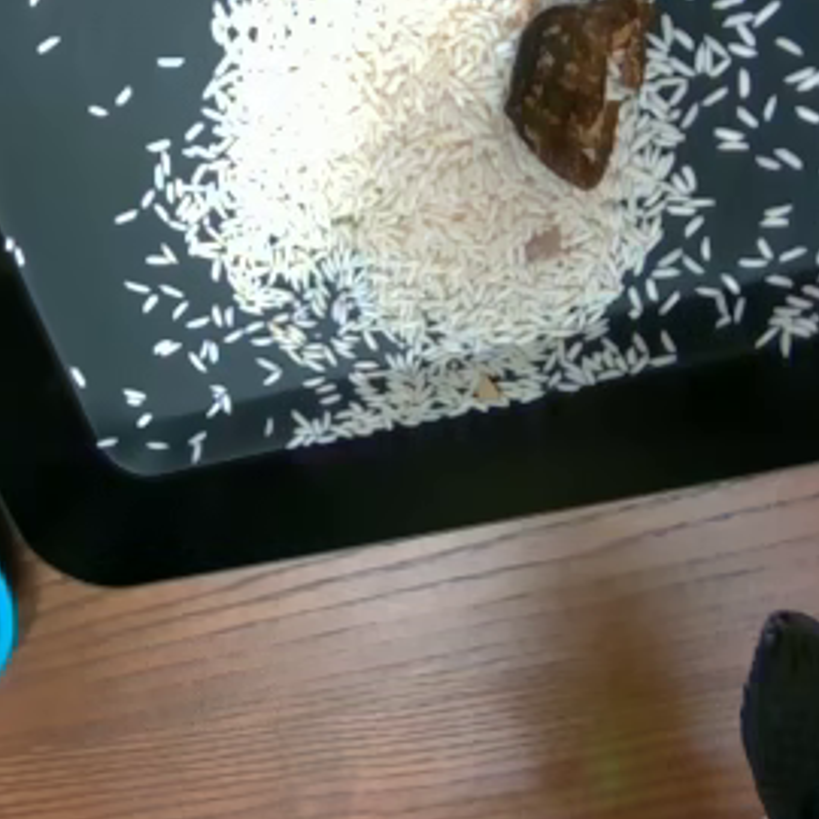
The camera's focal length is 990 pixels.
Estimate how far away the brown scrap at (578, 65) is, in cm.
21.0
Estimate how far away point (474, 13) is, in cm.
22.8
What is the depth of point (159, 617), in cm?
32.8
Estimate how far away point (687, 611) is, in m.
0.289
